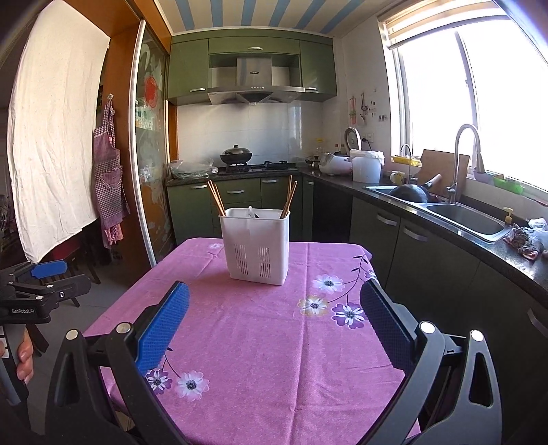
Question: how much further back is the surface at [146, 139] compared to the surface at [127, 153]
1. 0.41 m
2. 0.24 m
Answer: 2

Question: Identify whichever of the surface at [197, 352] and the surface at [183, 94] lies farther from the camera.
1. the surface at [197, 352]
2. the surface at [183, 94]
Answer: 2

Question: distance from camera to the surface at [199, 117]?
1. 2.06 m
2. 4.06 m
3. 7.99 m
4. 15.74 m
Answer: 1

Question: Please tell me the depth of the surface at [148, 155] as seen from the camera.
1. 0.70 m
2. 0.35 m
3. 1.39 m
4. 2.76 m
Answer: 3

